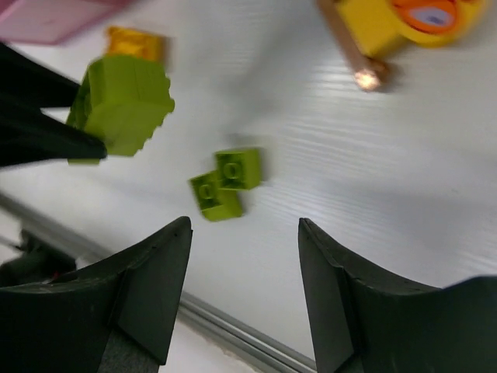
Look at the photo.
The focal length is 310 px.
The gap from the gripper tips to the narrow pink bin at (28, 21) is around 12.4 inches.
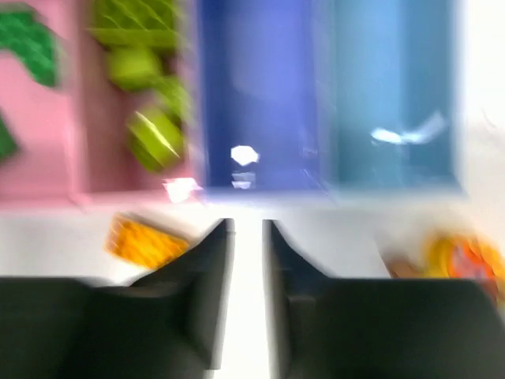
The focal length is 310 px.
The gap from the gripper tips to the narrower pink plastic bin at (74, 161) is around 4.6 inches.
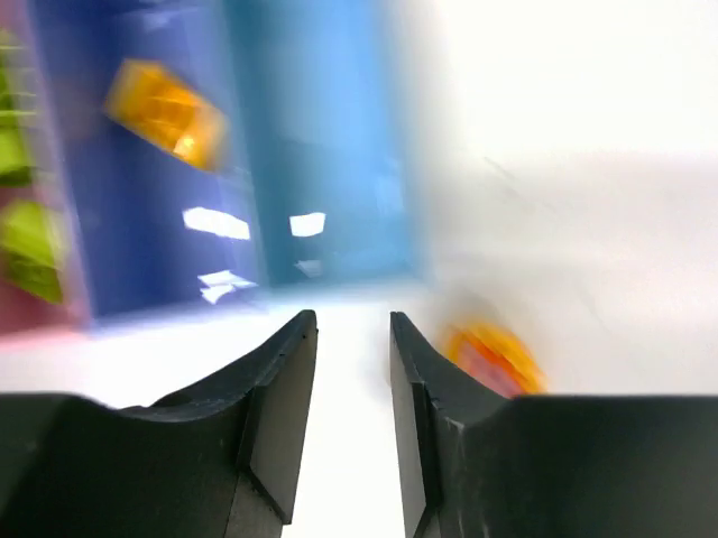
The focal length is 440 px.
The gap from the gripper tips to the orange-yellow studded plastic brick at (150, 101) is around 6.5 inches.
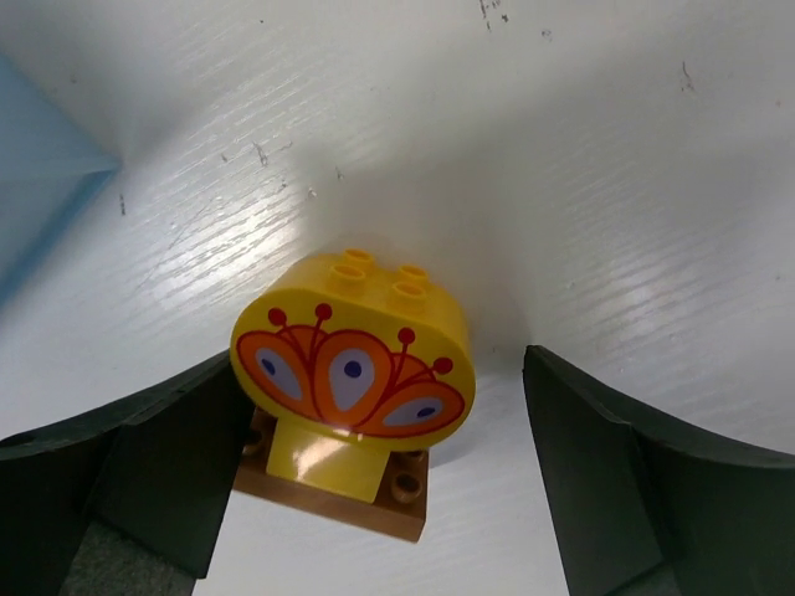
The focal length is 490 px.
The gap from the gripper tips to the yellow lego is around 1.8 inches.
